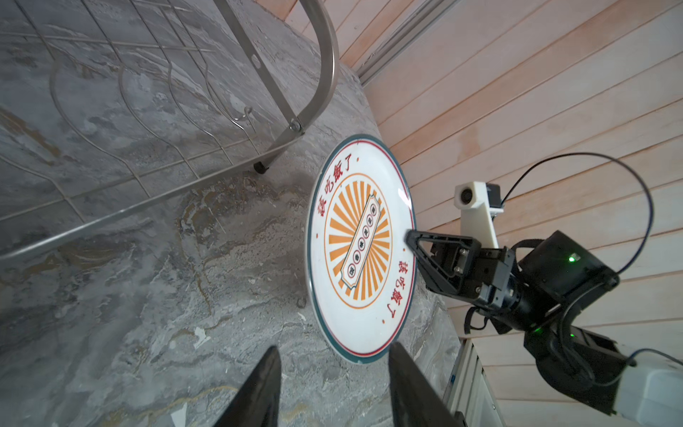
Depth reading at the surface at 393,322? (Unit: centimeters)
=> Maybe 23.1 centimeters.
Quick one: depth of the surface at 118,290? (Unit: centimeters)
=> I'd say 15.8 centimeters.
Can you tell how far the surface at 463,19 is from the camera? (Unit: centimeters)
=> I'd say 52.5 centimeters.
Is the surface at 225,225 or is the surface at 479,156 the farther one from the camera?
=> The surface at 479,156 is the more distant one.
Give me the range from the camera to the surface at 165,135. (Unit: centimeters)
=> That's 21.3 centimeters.
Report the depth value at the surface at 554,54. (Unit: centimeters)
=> That's 45.5 centimeters.
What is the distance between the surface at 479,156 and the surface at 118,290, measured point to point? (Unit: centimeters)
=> Just about 63.2 centimeters.
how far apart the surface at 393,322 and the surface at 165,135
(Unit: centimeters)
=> roughly 26.5 centimeters
